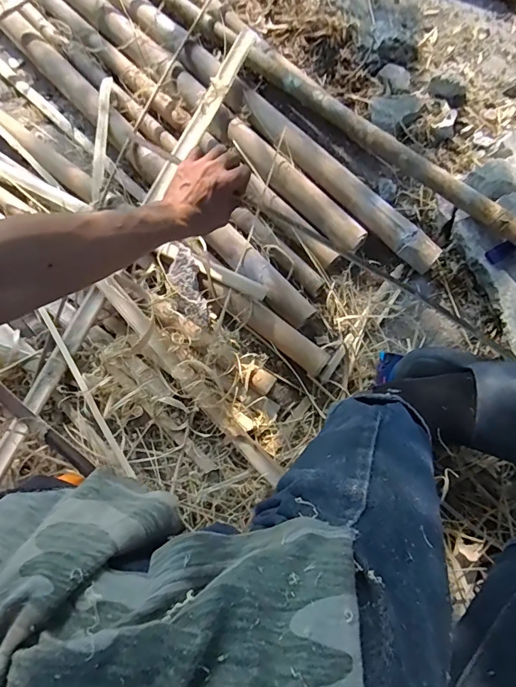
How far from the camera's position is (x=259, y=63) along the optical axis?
774 millimetres

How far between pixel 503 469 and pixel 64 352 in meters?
0.667

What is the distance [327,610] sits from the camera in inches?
7.16

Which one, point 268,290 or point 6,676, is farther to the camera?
point 268,290

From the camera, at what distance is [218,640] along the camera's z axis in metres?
0.177

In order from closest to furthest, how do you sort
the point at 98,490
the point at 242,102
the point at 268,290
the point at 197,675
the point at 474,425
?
the point at 197,675 < the point at 98,490 < the point at 474,425 < the point at 268,290 < the point at 242,102

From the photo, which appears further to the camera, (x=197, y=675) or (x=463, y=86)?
(x=463, y=86)

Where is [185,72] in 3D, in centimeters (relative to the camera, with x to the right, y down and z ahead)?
(-12.8, -48.2, 77.5)

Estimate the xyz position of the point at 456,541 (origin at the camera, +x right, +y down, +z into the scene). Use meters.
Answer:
(0.275, 0.274, 0.603)

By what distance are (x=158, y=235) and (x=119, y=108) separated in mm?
401

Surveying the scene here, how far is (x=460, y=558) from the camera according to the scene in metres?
0.599

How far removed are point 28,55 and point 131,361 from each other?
0.619m

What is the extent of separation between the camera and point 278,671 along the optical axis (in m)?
0.169

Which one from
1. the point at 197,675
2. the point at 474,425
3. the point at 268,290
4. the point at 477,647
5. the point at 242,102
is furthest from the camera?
the point at 242,102

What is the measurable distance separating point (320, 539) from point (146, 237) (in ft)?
1.278

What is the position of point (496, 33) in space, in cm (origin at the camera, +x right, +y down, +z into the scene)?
(47.9, -62.4, 87.6)

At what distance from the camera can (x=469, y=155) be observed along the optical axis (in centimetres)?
78.3

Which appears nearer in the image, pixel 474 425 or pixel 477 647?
pixel 477 647

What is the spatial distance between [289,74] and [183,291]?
0.434 meters

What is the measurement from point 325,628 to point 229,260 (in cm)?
59.3

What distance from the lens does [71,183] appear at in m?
0.738

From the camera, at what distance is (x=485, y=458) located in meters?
0.634

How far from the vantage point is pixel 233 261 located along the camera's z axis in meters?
0.707
